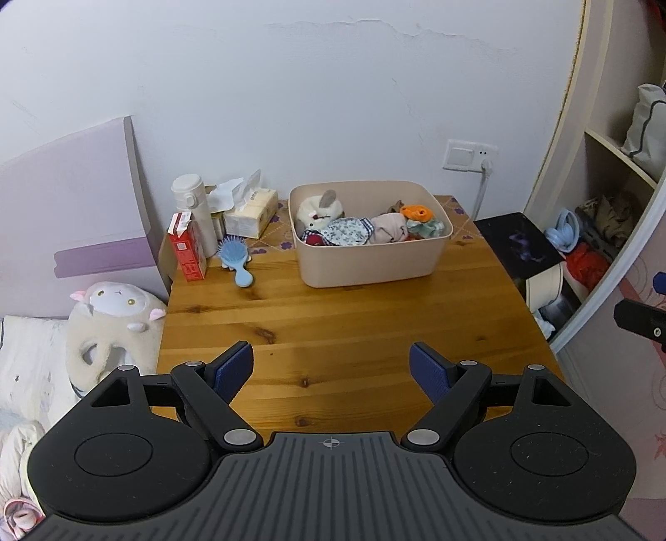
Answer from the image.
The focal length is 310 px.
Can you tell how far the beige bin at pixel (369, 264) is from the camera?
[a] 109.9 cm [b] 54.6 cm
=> [b] 54.6 cm
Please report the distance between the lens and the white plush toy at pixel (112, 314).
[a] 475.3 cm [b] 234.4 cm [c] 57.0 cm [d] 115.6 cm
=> [c] 57.0 cm
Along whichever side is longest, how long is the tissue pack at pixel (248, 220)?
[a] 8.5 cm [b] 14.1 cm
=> [b] 14.1 cm
